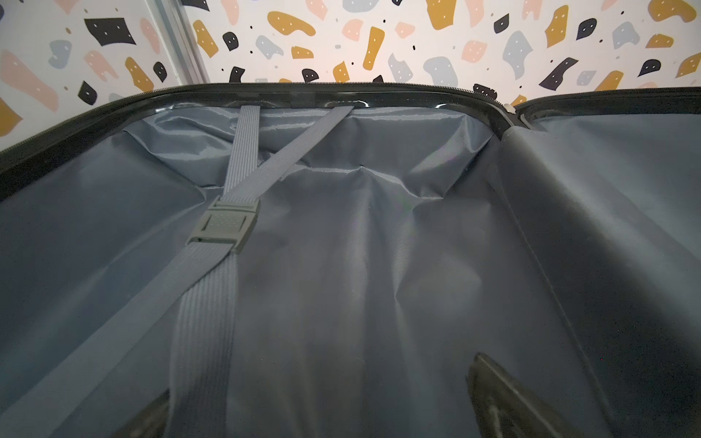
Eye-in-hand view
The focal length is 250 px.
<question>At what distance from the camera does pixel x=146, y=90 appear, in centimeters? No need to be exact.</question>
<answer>about 33 cm</answer>
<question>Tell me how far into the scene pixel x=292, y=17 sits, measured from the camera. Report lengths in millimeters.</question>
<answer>about 348 mm</answer>
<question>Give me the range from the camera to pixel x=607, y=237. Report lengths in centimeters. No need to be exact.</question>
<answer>about 12 cm</answer>
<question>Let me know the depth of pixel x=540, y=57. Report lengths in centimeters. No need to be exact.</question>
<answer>about 35 cm</answer>
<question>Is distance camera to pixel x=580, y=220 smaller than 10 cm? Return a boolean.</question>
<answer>false</answer>
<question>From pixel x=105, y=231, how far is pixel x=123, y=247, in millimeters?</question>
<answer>about 21 mm</answer>
